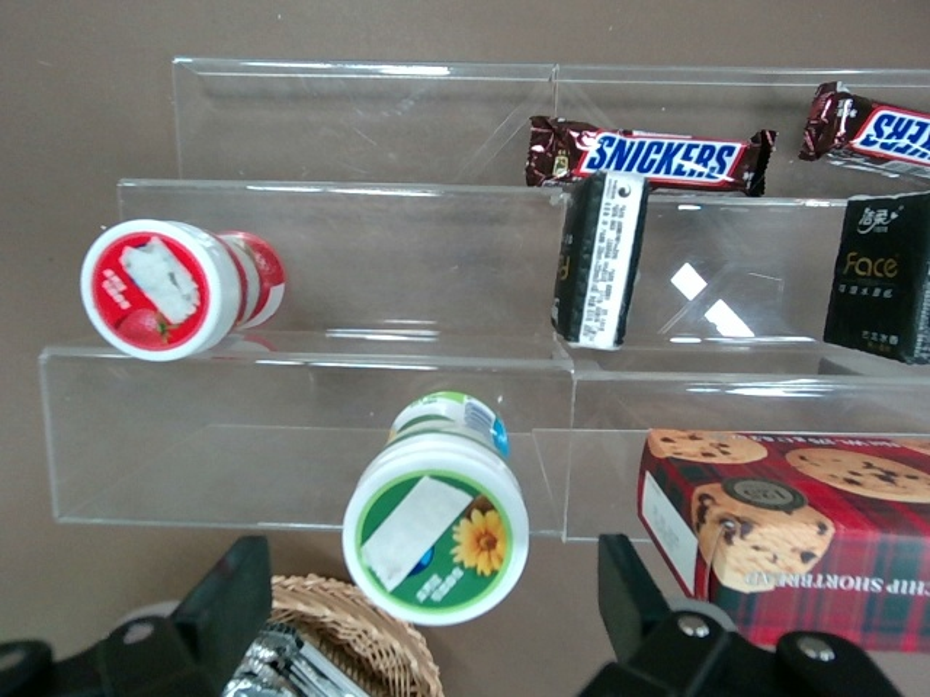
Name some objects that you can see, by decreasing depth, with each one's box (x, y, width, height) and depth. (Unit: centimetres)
brown wicker basket: [272, 575, 171, 122], 39.1 cm
clear acrylic display stand: [41, 60, 889, 479], 37.2 cm
Snickers chocolate bar: [526, 116, 250, 80], 32.9 cm
Snickers chocolate bar: [799, 81, 131, 96], 31.8 cm
black face product box: [824, 192, 106, 172], 25.6 cm
black box with barcode: [552, 171, 96, 179], 23.5 cm
red white gum bottle: [80, 219, 206, 143], 21.2 cm
red plaid cookie box: [638, 430, 292, 222], 16.1 cm

